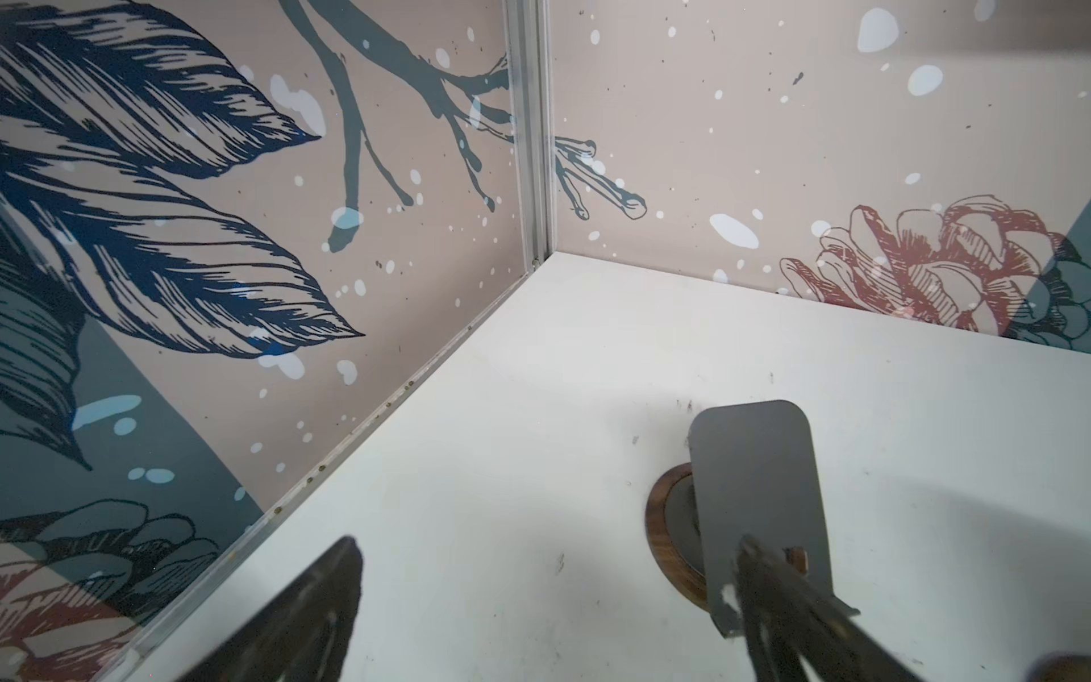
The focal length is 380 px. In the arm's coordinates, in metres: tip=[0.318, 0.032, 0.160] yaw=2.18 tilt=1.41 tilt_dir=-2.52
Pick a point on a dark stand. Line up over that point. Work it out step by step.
Dark stand: at (756, 490)
Going straight down, the gripper lands: below the image
Error right in the image ~ 0.112 m
Error up in the image ~ 0.071 m
Image right, in the arm's axes = (cos(yaw), sin(yaw)) = (cos(2.18), sin(2.18)) = (-0.572, 0.820)
Image up, in the arm's axes = (-sin(yaw), cos(yaw)) = (-0.820, -0.572)
Move = error right * image right + error up * image up = 0.112 * (-0.572, 0.820) + 0.071 * (-0.820, -0.572) = (-0.122, 0.051) m
New position = tip + move = (0.318, 0.032) + (-0.122, 0.051) = (0.196, 0.083) m
Distance to move = sqrt((-0.122)**2 + 0.051**2) = 0.132 m
Lined up already (within 0.02 m)? 0.132 >= 0.02, so no
